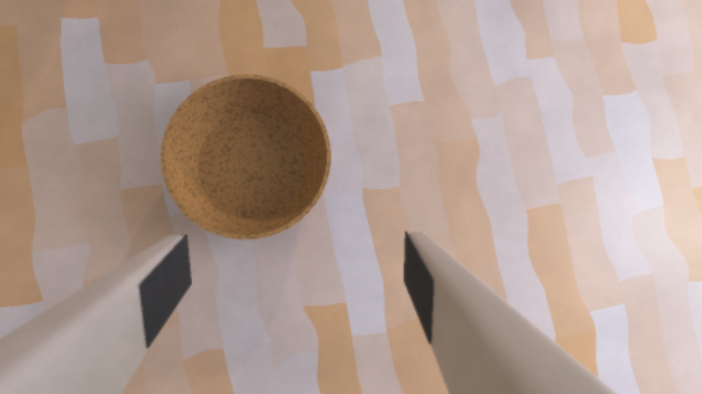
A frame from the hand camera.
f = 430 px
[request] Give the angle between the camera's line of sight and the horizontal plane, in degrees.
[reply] 80°
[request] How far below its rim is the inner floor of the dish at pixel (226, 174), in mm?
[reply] 28 millimeters
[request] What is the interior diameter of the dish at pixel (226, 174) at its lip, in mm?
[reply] 82 millimeters
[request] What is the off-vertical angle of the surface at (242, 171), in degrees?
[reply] 90°
